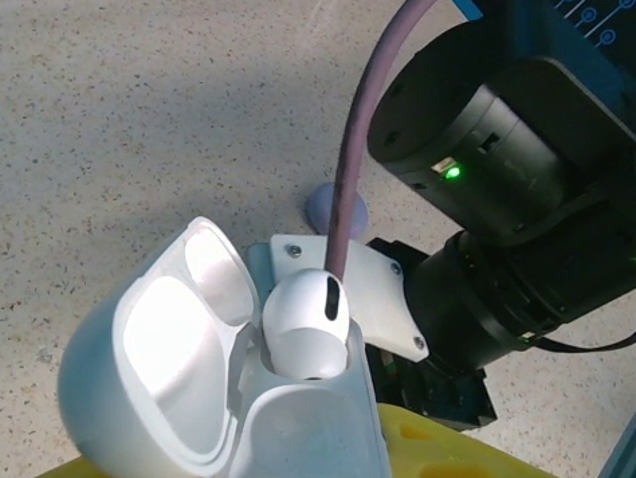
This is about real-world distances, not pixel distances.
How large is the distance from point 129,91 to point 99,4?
0.290ft

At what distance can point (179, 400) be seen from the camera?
0.195ft

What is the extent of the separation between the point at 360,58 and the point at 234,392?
51.7 cm

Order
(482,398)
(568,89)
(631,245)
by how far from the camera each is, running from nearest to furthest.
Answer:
(568,89)
(631,245)
(482,398)

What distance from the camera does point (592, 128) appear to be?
0.162 metres

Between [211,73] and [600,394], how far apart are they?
0.438 metres

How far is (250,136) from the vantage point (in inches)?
16.29

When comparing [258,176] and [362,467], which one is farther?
[258,176]

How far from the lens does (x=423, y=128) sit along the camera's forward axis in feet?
0.550

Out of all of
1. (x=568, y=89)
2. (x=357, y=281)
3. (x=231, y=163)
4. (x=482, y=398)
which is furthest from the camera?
(x=231, y=163)

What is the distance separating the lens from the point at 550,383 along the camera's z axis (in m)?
0.449

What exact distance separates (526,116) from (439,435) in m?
0.117

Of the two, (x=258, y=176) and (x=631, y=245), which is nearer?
(x=631, y=245)

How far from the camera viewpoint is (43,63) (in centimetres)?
35.1

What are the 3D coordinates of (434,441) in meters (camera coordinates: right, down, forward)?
(0.016, 0.028, 0.074)

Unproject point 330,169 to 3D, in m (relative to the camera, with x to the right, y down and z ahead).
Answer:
(0.010, -0.058, 0.442)

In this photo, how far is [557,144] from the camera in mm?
168

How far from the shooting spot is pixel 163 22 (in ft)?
1.402

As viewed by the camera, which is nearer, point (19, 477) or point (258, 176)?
point (19, 477)

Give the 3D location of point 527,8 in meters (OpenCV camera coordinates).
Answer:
(0.062, -0.068, 0.159)

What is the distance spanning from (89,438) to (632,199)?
0.173 metres

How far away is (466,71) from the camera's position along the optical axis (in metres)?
0.164
